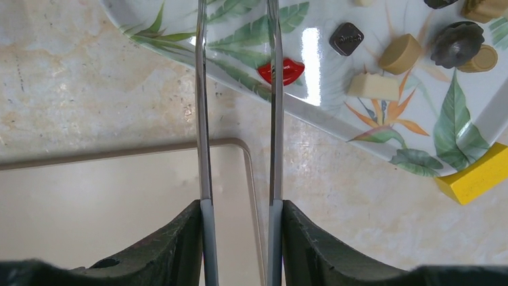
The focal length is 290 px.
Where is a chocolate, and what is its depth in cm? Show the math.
Pixel: (347, 37)
Edge pixels: (335, 30), (356, 47)
Apparent size = √((356 - 335)² + (47 - 30)²) = 27 px
Actual size ≈ 1.9 cm
Distance from the camera = focal length × actual size / apparent size = 290 × 1.9 / 27 = 20.4 cm
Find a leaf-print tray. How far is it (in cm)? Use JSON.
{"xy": [431, 132], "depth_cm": 23.4}
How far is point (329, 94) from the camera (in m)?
0.219
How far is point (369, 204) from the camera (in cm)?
26.0
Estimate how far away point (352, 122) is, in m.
0.228
